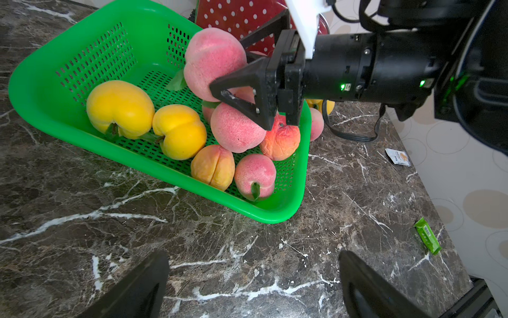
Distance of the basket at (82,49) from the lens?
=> 236 millimetres
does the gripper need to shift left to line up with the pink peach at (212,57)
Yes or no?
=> yes
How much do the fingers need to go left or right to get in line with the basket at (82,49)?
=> 226 millimetres to the left
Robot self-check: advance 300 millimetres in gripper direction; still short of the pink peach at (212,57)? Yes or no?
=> no
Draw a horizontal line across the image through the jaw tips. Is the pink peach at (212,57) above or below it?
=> above
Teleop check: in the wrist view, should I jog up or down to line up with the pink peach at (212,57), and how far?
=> 92 millimetres up
